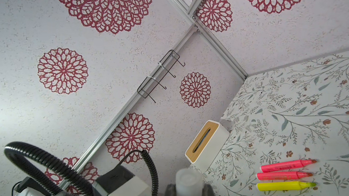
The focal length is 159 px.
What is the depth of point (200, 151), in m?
0.596
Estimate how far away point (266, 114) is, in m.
0.527
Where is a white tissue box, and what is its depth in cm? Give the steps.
Pixel: (206, 143)
Edge pixels: (194, 164), (221, 124)
Apparent span = sqrt((221 - 194)**2 + (164 - 124)**2) = 48 px
True span ~ 17.1 cm
Distance from the camera = focal length * true span / apparent span = 159 * 17.1 / 48 = 56.6 cm
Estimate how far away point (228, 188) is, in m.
0.459
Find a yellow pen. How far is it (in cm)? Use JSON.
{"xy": [283, 186], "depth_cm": 33.3}
